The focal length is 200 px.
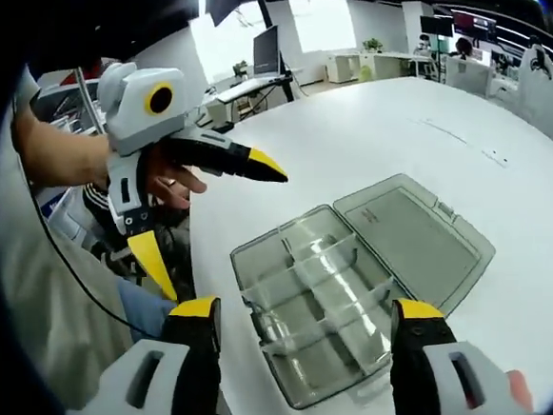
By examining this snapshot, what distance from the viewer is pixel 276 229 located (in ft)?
0.68

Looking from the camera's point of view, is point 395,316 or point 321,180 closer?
point 395,316

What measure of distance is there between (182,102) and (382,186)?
24.0cm

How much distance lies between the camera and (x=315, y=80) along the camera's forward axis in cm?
393.1

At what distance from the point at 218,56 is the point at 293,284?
4301mm

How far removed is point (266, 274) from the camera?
0.733 feet

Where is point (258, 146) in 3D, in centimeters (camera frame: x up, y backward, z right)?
(15.4, -48.9, -4.7)

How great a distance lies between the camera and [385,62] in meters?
2.60

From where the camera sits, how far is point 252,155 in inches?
7.80

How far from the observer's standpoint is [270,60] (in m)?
0.71

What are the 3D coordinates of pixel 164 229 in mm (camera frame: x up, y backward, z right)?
(-97, -804, -511)

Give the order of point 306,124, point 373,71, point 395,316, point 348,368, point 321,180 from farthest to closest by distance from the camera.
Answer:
point 373,71 > point 306,124 > point 321,180 > point 348,368 > point 395,316

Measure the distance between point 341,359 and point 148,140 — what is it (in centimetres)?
25.6

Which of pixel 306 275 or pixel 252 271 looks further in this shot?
pixel 252 271

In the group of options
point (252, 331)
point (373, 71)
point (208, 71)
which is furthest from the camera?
point (208, 71)

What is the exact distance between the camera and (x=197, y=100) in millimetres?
3357

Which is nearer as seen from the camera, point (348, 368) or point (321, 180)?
point (348, 368)

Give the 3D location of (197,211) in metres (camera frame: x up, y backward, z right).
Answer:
(-0.008, -0.364, -0.152)

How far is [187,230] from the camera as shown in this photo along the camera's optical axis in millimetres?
807

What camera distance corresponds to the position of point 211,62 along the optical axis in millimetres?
3031

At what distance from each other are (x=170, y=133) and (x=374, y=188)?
0.770 ft

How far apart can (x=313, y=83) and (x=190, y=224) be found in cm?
477.0

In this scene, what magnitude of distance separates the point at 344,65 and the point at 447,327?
481.9 centimetres
